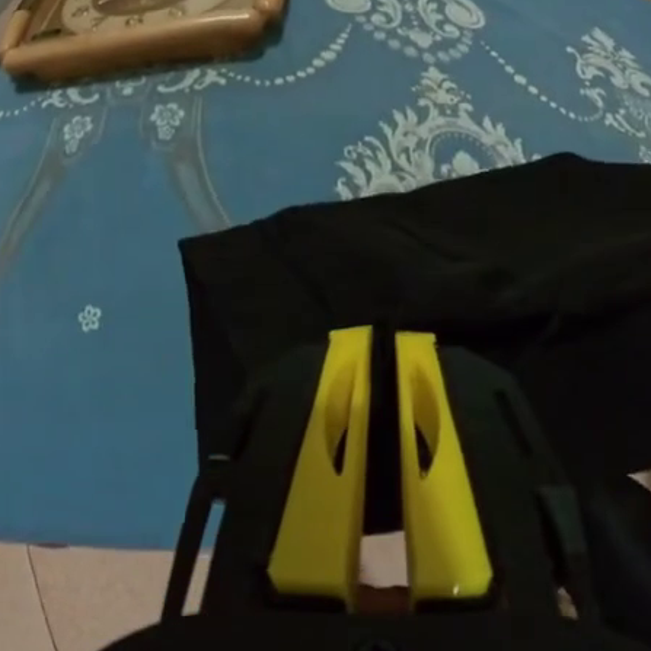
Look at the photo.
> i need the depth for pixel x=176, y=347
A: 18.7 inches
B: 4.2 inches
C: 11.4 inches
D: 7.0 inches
A
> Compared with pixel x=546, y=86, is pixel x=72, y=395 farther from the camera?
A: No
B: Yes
A
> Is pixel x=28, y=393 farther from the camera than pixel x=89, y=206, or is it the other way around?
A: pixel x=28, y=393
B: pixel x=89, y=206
B
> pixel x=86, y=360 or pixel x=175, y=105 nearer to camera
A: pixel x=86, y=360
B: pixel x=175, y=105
A
